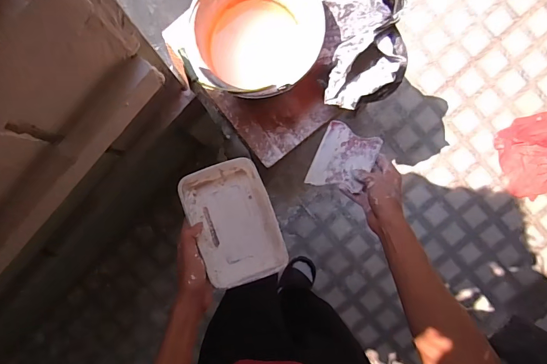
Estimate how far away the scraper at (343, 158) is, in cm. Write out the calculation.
Opposite edges: (343, 122), (314, 186)
True size ≈ 12.4 cm
Apparent size = sqrt((343 - 314)^2 + (186 - 122)^2) = 70 px
Focal length ≈ 360 px
Depth = focal length * true size / apparent size = 360 * 12.4 / 70 = 63.8 cm
